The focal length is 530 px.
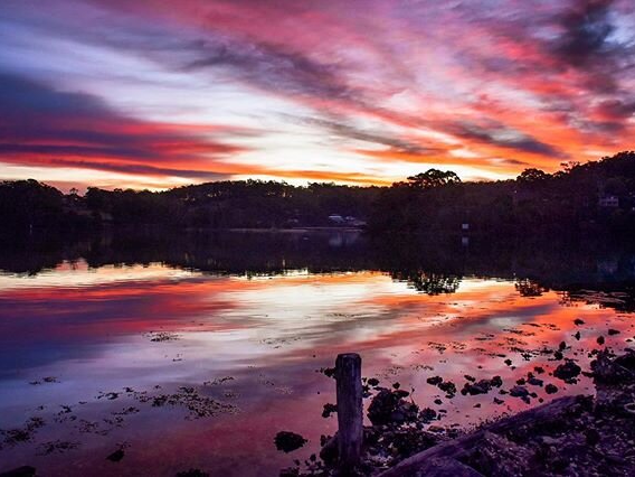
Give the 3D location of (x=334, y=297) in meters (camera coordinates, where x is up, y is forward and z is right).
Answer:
(-4.87, 44.18, 1.44)

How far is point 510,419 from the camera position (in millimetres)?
13229

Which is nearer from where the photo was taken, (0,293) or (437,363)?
(437,363)

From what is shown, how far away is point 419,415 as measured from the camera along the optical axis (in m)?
16.0

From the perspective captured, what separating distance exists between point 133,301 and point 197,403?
25.4 metres

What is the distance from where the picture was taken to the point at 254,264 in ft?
246

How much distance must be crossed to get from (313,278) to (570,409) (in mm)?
44823

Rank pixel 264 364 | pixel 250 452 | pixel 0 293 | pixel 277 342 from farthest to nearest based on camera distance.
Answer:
1. pixel 0 293
2. pixel 277 342
3. pixel 264 364
4. pixel 250 452

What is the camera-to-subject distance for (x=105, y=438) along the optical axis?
14656 millimetres

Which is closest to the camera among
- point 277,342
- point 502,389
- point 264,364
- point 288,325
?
point 502,389

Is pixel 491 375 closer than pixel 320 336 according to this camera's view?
Yes

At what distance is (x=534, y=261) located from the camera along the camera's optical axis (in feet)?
260

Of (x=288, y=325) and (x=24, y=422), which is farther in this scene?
(x=288, y=325)

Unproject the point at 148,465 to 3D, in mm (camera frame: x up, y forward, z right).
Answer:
(-5578, 13173, -4170)

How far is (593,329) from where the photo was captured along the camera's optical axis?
100 feet

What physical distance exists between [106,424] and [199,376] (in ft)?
17.3

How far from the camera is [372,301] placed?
136ft

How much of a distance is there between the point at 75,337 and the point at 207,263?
48653 mm

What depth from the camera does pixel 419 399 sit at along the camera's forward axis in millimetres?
17984

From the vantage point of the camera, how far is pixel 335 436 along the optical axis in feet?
44.2

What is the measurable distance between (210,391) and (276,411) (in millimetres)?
3152

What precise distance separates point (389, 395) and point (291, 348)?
9.61 meters

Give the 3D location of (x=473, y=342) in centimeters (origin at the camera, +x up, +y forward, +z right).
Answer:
(-529, 2726, 797)
